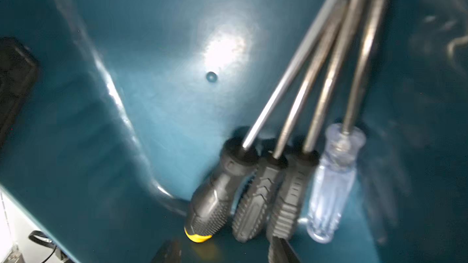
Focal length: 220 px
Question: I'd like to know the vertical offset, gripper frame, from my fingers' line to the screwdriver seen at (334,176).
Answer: Up 0.012 metres.

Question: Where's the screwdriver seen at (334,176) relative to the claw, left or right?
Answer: Right.

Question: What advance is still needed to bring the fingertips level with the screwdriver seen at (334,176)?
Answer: 0.031 metres.

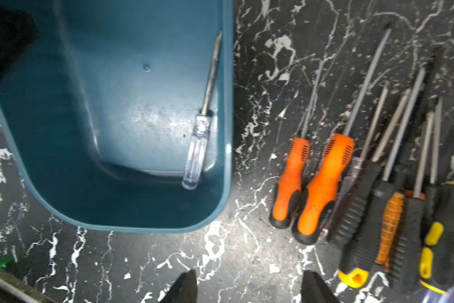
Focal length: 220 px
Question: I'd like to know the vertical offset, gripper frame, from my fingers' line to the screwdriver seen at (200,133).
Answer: Up 0.008 metres.

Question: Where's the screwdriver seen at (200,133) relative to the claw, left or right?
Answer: Left.

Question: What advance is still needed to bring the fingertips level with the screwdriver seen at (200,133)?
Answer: 0.143 metres.

